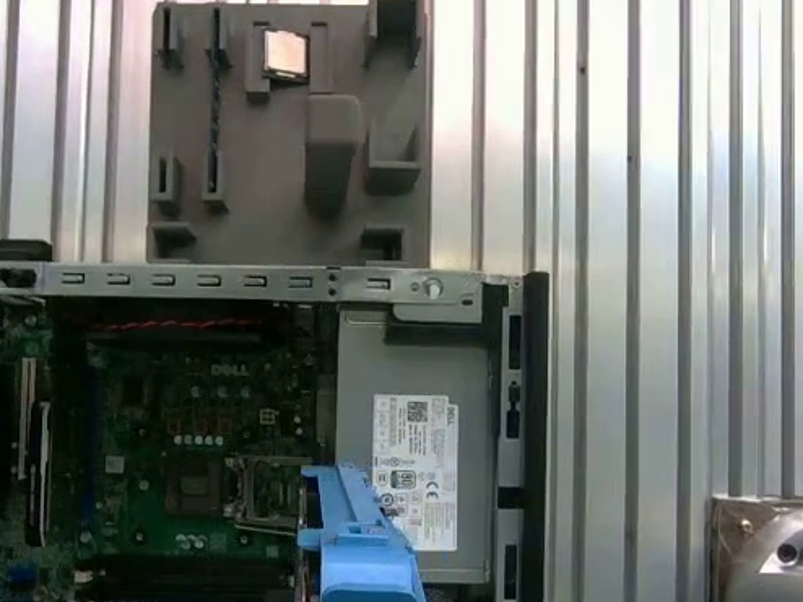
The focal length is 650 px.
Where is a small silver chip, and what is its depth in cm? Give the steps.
Pixel: (283, 46)
Opposite edges: (286, 31), (286, 80)
Size in pixels = 80 - 31 = 49 px
Real size: about 3.6 cm
Depth = focal length * real size / size in pixels = 650 * 3.6 / 49 = 47.8 cm
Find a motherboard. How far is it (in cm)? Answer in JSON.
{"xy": [148, 436], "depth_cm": 46.3}
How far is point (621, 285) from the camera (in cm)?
48.7
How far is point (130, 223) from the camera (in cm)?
48.8
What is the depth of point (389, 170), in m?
0.448
